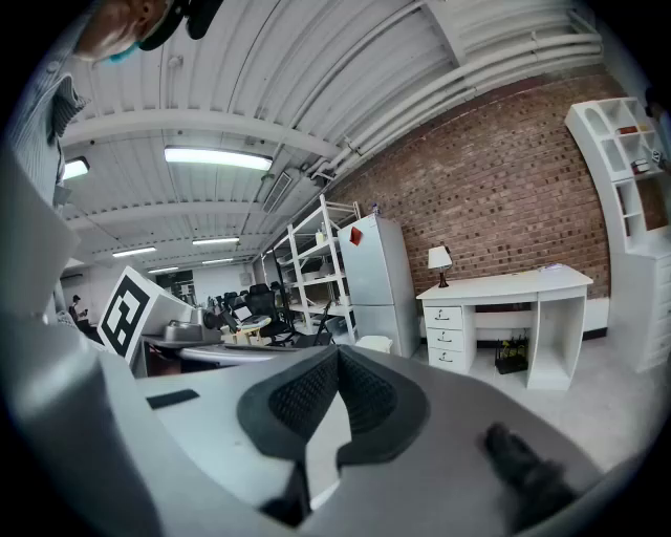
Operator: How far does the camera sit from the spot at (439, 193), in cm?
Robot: Approximately 145.1 cm.
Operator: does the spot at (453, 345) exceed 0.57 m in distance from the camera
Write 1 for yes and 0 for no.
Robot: 1
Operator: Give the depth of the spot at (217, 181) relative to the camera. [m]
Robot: Approximately 2.155 m.
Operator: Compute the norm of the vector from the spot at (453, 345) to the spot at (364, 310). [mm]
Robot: Looks like 904 mm.
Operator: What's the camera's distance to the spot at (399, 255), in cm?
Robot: The depth is 163.5 cm.
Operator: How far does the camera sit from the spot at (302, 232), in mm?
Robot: Maybe 2546 mm.
